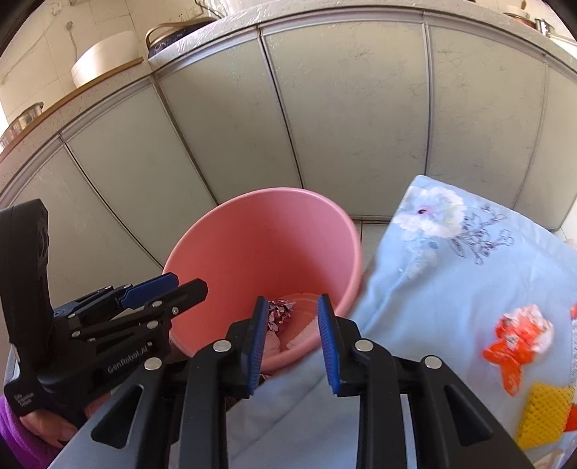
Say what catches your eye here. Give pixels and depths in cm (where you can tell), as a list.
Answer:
- crumpled wrapper (280,314): 38.8 cm
- yellow mesh (542,412)
- blue floral cloth (442,280): 17.1 cm
- purple sleeve (12,427)
- orange wrapper (522,337)

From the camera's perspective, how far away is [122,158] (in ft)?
1.614

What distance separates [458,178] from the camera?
557 mm

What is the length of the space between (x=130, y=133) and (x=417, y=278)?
2.382 ft

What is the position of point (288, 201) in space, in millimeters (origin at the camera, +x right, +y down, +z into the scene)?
(0, -42, 295)

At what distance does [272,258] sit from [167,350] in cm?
27.7

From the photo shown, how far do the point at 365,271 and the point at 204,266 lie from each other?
209 mm

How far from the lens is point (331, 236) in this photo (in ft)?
0.879

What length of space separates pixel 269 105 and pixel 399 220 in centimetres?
51.0

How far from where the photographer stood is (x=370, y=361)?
66 mm

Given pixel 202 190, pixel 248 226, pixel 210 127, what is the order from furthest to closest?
pixel 202 190 → pixel 210 127 → pixel 248 226

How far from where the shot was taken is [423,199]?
22.8 centimetres

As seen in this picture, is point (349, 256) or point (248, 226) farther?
point (248, 226)

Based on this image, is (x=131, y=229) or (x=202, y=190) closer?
(x=131, y=229)

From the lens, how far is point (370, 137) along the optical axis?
566 millimetres

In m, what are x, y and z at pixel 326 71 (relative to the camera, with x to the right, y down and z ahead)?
(0.091, -0.397, 0.457)

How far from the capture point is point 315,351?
0.510 feet

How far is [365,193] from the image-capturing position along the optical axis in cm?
71.5
